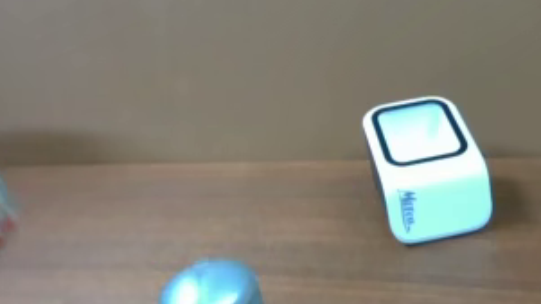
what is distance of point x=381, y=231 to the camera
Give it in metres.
Estimated at 0.51 m.
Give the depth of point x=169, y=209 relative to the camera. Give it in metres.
Approximately 0.66 m.
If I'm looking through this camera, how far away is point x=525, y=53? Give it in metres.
I'd say 0.55 m.
